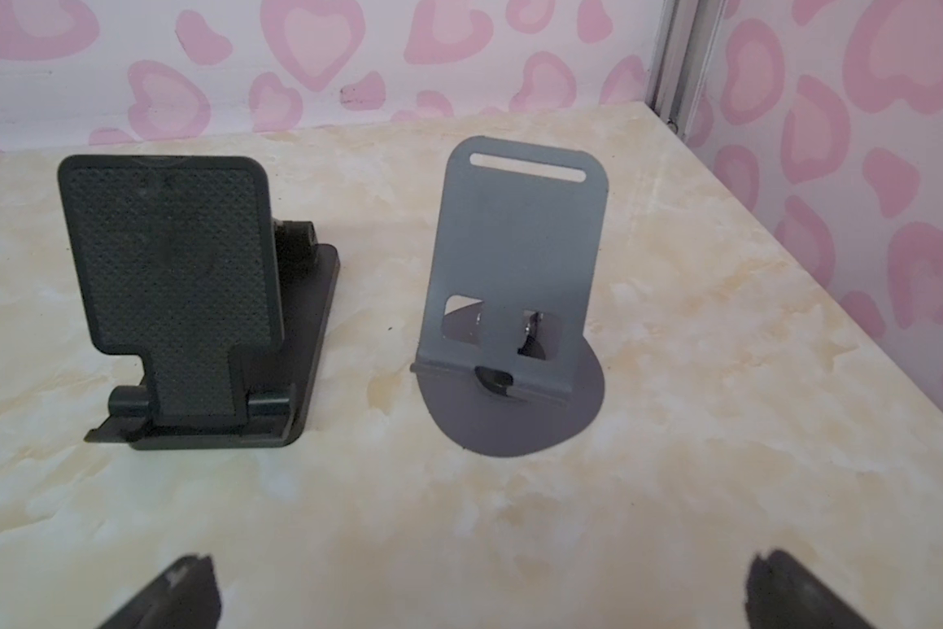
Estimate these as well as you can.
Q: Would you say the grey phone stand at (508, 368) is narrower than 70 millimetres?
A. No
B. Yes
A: B
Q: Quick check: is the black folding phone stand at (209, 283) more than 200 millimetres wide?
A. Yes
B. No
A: B
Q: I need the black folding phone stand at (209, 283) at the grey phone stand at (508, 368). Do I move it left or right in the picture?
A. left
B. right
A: B
